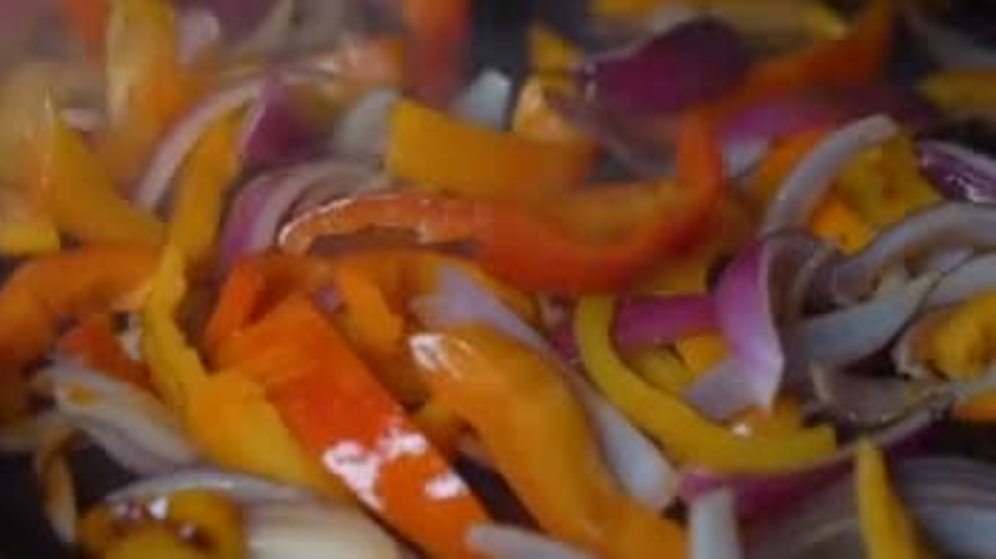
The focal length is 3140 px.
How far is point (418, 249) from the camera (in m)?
0.563
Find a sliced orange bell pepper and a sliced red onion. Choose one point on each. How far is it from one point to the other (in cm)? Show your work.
Sliced orange bell pepper: pixel (549, 226), depth ≈ 55.5 cm
Sliced red onion: pixel (597, 409), depth ≈ 53.7 cm
Difference across the image ≈ 3.1 cm
Depth difference = 55.5 − 53.7 = 1.8 cm
Total distance = √(difference across the image² + depth difference²) = √(3.1² + 1.8²) = 3.6 cm
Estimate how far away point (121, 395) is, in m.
0.541
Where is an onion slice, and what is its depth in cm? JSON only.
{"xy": [823, 169], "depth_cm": 57.7}
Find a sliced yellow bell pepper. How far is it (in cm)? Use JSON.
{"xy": [680, 414], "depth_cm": 53.4}
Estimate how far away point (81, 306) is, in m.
0.566
